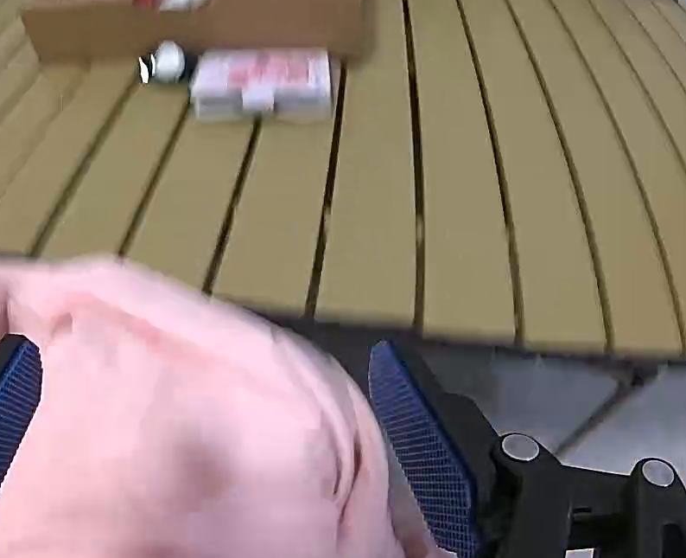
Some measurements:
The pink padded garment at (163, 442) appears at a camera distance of 19.7 centimeters.
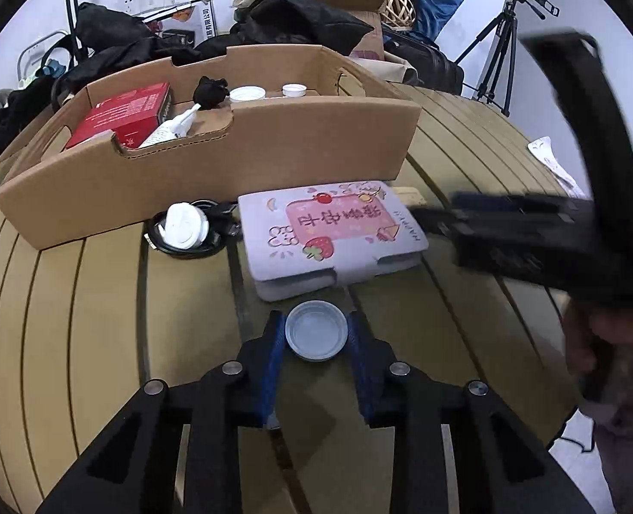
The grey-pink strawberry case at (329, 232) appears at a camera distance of 14.3 centimeters.
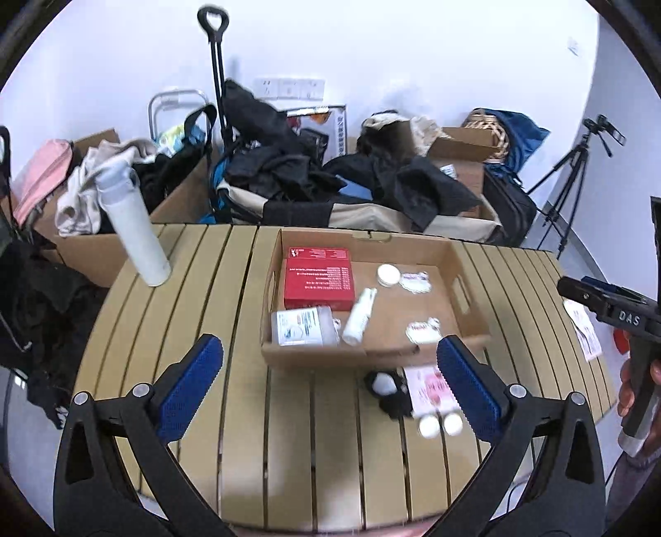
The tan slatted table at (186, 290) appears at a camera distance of 39.0 centimeters.
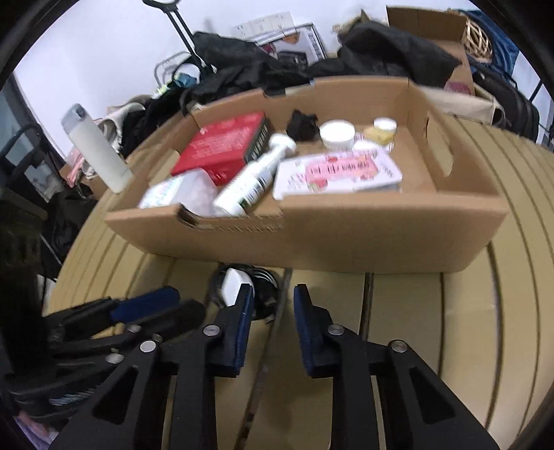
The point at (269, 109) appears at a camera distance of 24.4 centimeters.
